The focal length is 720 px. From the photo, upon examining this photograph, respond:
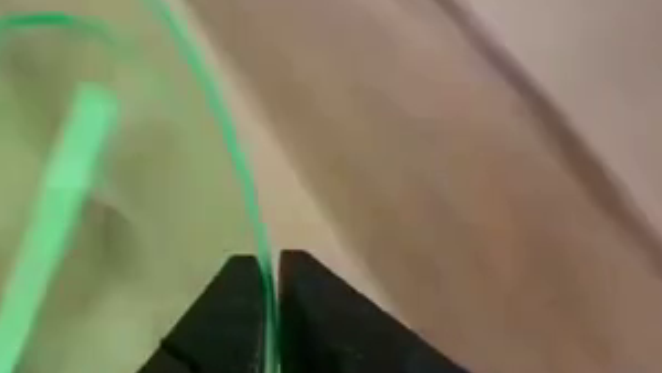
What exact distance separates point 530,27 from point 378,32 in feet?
0.09

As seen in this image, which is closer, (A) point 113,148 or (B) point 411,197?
(B) point 411,197

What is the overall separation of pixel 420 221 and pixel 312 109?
0.03m

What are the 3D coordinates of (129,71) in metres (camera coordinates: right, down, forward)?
(-0.046, -0.026, 0.157)

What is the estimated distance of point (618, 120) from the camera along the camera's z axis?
0.12m

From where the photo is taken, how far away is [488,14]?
0.13 metres

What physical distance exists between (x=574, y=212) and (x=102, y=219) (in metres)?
0.10

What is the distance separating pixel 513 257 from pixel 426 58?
0.126ft

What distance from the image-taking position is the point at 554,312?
0.431ft

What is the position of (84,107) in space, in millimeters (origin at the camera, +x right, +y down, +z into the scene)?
(-58, -19, 162)

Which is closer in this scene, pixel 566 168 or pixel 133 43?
pixel 566 168

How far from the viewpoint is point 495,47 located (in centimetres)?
13.1

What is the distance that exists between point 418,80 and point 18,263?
11.0cm

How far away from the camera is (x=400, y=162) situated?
138mm

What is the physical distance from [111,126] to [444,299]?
0.268 feet

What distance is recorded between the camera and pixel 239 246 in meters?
0.15

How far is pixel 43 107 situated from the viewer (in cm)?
16.6

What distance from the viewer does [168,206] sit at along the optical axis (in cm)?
15.6

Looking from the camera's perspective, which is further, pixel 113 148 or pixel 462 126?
pixel 113 148

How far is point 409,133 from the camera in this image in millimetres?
137

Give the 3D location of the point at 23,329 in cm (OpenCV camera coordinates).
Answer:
(-7.9, 3.7, 17.4)
